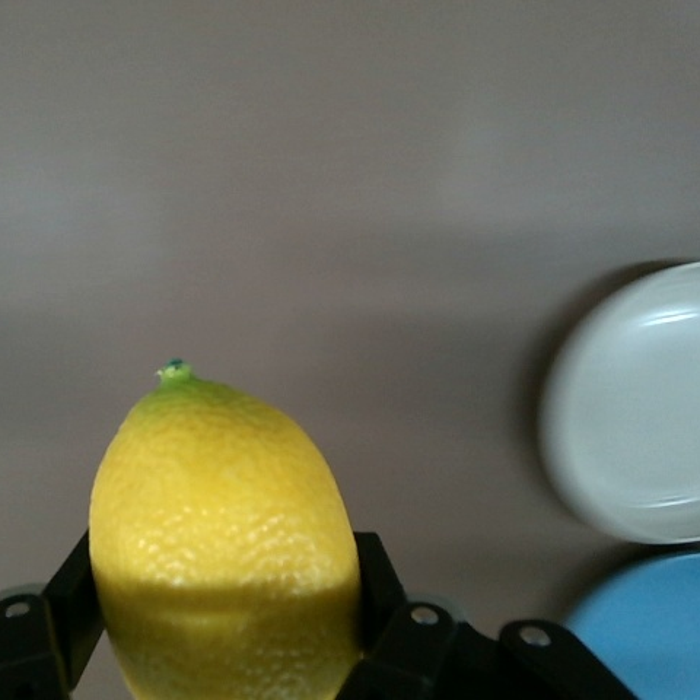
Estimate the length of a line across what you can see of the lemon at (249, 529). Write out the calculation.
True size ≈ 6.3 cm
Opposite edges: (91, 532), (350, 528)
Size in the image = √((350 − 91)² + (532 − 528)²) = 259 px
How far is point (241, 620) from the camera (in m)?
0.12
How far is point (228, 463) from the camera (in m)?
0.13
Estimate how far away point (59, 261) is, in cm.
36.5
